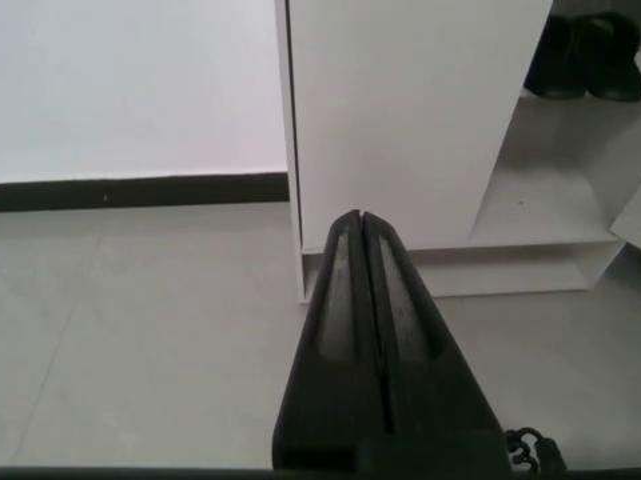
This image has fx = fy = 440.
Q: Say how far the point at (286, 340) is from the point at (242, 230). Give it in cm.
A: 19.9 cm
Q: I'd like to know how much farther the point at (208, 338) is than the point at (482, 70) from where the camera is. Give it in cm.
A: 19.5 cm
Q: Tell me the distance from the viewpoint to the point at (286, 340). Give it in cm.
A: 55.0 cm
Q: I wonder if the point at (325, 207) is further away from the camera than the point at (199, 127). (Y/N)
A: N
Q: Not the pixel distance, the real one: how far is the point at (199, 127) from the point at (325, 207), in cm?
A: 26.8 cm
